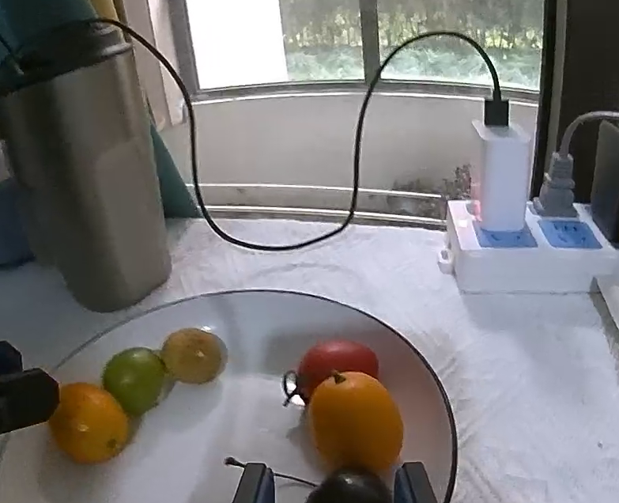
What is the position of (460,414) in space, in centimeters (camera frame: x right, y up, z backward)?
(6.4, -6.7, -19.2)

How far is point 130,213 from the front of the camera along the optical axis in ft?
0.890

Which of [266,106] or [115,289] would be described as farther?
[266,106]

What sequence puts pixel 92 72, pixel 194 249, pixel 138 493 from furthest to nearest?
pixel 194 249 → pixel 92 72 → pixel 138 493

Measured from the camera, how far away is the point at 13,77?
21.8cm

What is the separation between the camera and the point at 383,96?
5.718 ft

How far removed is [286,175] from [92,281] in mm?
1727

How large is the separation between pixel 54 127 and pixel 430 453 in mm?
232

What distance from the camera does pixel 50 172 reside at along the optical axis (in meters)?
0.240

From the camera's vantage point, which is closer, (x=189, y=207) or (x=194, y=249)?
(x=194, y=249)

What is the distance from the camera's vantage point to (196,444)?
18.7 centimetres

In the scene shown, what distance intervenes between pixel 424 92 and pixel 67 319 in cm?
169.4

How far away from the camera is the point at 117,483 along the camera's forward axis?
0.172 m

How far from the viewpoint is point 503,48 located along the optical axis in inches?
63.08

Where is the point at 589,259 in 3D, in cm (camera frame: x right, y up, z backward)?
(15.8, 0.2, -24.7)

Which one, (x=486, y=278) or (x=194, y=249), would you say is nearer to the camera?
(x=486, y=278)

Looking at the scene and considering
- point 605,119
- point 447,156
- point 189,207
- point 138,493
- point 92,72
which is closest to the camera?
point 138,493

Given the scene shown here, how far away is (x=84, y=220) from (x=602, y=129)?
0.998ft

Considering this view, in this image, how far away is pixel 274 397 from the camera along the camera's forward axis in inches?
8.09

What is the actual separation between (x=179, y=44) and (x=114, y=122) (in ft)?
6.117

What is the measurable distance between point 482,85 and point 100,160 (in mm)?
1786

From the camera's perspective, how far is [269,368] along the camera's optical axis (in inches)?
8.67

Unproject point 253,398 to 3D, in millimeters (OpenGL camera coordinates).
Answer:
(-25, -64, -206)
